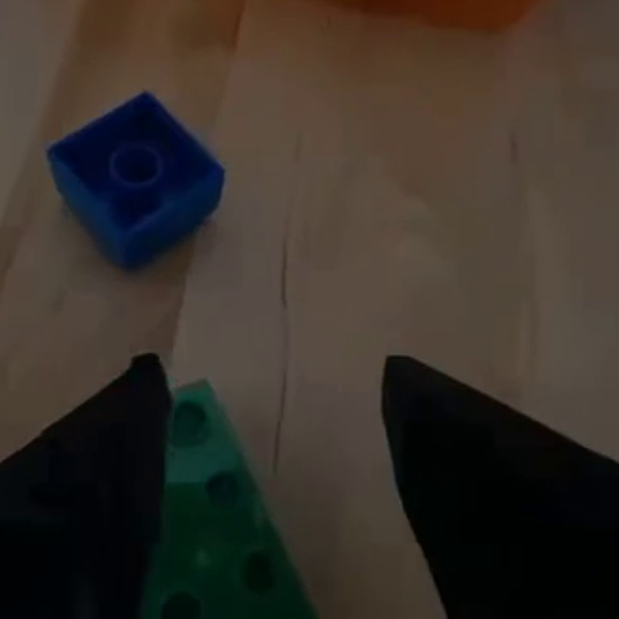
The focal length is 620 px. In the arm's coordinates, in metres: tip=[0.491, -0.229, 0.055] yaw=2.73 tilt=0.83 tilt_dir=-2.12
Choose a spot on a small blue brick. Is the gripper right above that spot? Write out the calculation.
Small blue brick: pixel (135, 175)
Spot straight below the gripper: (238, 447)
Error right in the picture ≈ -0.029 m
Error up in the picture ≈ 0.064 m
Picture right, in the arm's axes = (cos(yaw), sin(yaw)) = (cos(2.73), sin(2.73)) = (-0.916, 0.400)
Picture up, in the arm's axes = (-sin(yaw), cos(yaw)) = (-0.400, -0.916)
Move = error right · picture right + error up · picture up = -0.029 · (-0.916, 0.400) + 0.064 · (-0.400, -0.916) = (0.001, -0.070) m
Goal = tip + move = (0.491, -0.229) + (0.001, -0.070) = (0.492, -0.299) m
Distance to move = √(0.001² + (-0.070)²) = 0.070 m
Lined up (within 0.02 m)? 0.070 ≥ 0.02, so no
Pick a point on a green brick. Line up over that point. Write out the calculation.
Green brick: pixel (211, 504)
Spot straight below the gripper: (238, 447)
Error right in the picture ≈ -0.008 m
Error up in the picture ≈ -0.015 m
Picture right, in the arm's axes = (cos(yaw), sin(yaw)) = (cos(2.73), sin(2.73)) = (-0.916, 0.400)
Picture up, in the arm's axes = (-sin(yaw), cos(yaw)) = (-0.400, -0.916)
Move = error right · picture right + error up · picture up = -0.008 · (-0.916, 0.400) + (-0.015) · (-0.400, -0.916) = (0.013, 0.011) m
Goal = tip + move = (0.491, -0.229) + (0.013, 0.011) = (0.504, -0.218) m
Distance to move = √(0.013² + 0.011²) = 0.017 m
Already lined up (within 0.02 m)? 0.017 < 0.02, so yes
